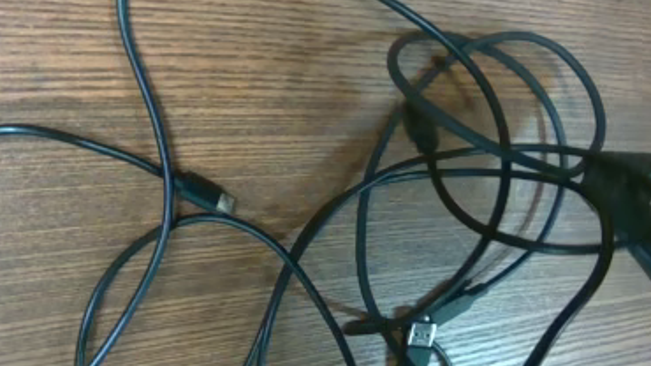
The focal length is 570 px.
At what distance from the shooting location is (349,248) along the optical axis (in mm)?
258

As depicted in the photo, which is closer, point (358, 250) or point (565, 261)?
point (358, 250)

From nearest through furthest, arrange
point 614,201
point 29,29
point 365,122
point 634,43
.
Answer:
point 29,29, point 614,201, point 365,122, point 634,43

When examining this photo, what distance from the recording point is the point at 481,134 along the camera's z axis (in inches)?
10.46

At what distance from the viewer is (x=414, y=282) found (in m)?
0.277

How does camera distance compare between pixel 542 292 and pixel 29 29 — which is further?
pixel 542 292

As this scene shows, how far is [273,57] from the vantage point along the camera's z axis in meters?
0.229

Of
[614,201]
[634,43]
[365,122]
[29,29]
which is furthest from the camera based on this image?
[634,43]

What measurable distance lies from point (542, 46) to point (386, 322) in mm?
156

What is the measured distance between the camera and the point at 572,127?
12.08 inches

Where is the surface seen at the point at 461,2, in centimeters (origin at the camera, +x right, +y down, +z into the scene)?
(6.1, -8.1, 26.4)

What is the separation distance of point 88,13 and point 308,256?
5.04 inches

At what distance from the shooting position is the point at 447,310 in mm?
288

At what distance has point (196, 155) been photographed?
22.1 cm

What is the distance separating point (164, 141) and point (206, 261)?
52mm

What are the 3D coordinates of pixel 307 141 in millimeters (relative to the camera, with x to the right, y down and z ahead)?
(-8, -17, 241)

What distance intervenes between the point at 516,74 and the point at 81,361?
233mm

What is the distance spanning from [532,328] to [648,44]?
168 millimetres

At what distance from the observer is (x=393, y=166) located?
0.853 feet

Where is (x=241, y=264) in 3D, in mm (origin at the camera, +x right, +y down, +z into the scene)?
(-35, 34, 236)

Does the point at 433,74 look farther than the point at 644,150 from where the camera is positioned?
No

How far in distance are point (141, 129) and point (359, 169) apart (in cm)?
9.5

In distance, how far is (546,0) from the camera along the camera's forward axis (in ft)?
0.935
